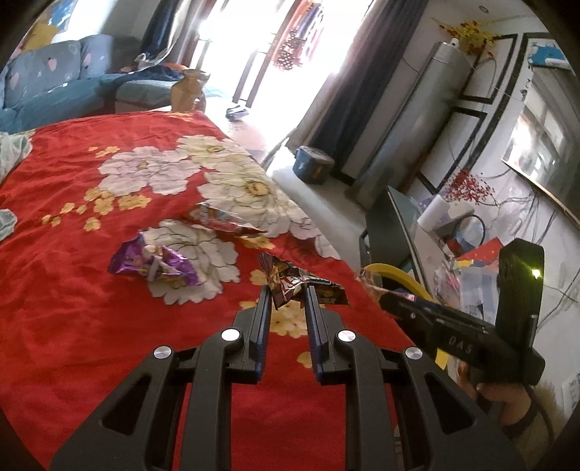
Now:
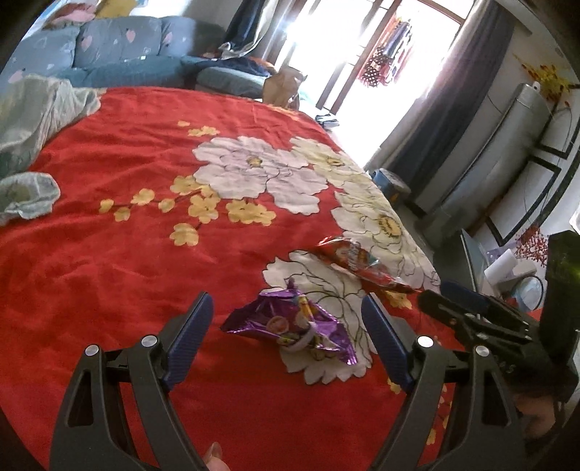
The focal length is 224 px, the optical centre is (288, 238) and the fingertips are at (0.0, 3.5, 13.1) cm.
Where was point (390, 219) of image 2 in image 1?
[258, 183]
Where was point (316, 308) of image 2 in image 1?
[167, 250]
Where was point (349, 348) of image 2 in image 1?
[191, 274]
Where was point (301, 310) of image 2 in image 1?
[155, 252]
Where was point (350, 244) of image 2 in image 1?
[200, 205]
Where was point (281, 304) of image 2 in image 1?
[135, 246]
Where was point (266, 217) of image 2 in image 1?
[144, 202]
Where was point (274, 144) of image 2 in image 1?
[162, 147]
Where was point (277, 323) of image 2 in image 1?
[137, 260]
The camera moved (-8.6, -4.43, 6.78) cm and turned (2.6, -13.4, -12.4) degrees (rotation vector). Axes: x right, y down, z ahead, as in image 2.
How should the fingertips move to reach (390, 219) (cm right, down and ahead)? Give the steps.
In image 1: (258, 183)
Lens distortion: too large to triangulate
Estimated depth ≈ 27.7 cm
Right of the camera ≈ 13.6 cm
Down from the camera ≈ -2.5 cm
Offset = (right, down, depth) - fingertips = (13.6, -2.5, 27.7) - (0.0, 3.5, 13.1) = (13.6, -6.0, 14.6) cm
Would the fingertips close on that exact spot? no
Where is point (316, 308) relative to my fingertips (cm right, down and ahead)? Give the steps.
In image 1: (167, 250)
Lens distortion: too large to triangulate
Estimated depth ≈ 14.0 cm
Right of the camera ≈ 1.8 cm
Down from the camera ≈ 4.6 cm
Offset = (right, down, depth) - fingertips = (1.8, 4.6, 14.0) - (0.0, 3.5, 13.1) = (1.8, 1.1, 0.9) cm
Would the fingertips close on that exact spot? maybe
